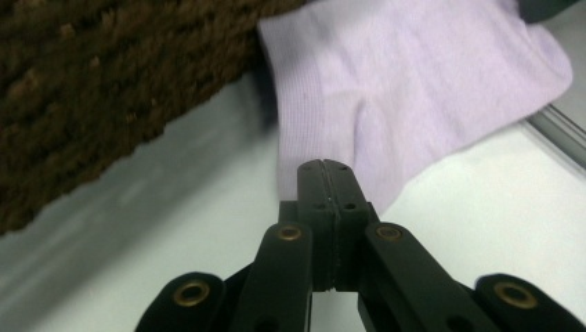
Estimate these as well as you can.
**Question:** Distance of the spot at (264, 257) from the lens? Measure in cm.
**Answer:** 6.1 cm

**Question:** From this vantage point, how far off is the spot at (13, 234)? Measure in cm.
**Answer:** 10.3 cm

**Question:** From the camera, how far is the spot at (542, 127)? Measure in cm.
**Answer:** 14.7 cm

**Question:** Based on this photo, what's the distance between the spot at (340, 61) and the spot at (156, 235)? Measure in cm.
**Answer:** 9.4 cm

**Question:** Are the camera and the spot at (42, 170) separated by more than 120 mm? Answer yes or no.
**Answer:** no

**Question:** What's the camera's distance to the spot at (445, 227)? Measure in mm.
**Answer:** 126 mm

